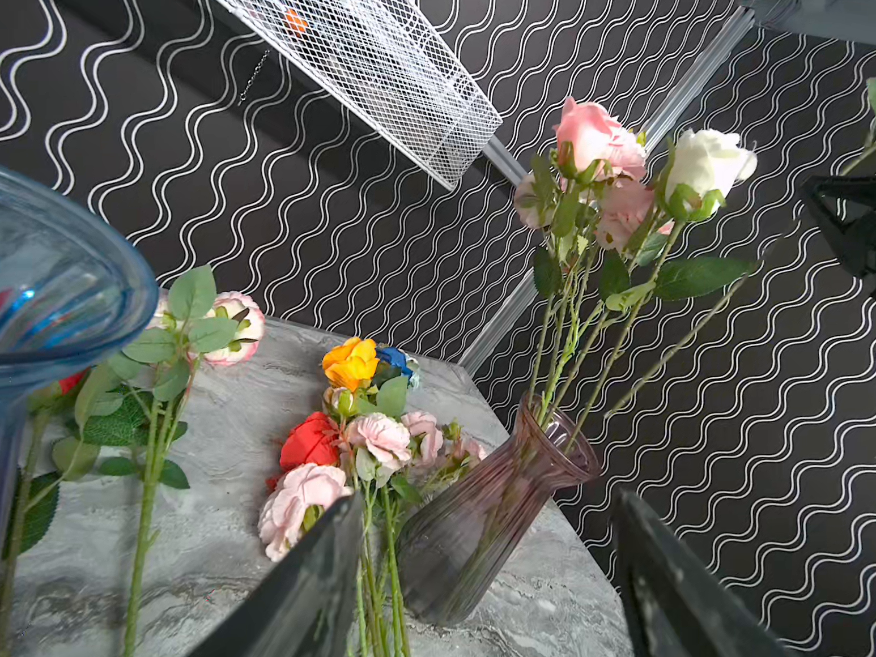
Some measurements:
Swiping on a touchscreen showing this image from the pale pink bloom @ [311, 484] straight over to the purple vase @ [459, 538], would the swipe go left or right? Answer: Right.
To pass between the purple vase and the pale pink bloom without going around either, which side of the pale pink bloom should the fingers skim past, right or left? Answer: Right.
